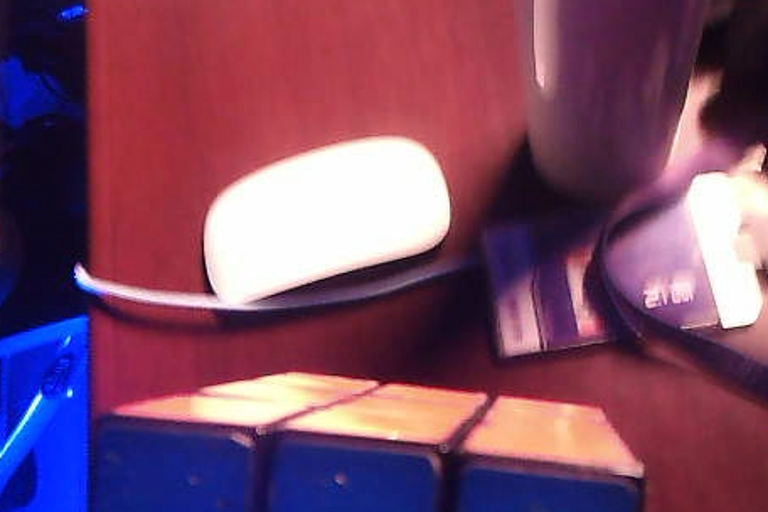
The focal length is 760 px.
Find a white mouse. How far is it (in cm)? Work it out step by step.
Location: (352, 206)
Endpoints: (203, 248), (443, 179)
Size in the image = √((443 - 203)² + (248 - 179)²) = 250 px
True size ≈ 11.4 cm
Distance from the camera = focal length × true size / size in the image = 760 × 11.4 / 250 = 34.7 cm
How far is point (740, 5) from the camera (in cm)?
32.5
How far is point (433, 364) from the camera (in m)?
0.32
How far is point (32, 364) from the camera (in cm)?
74.7
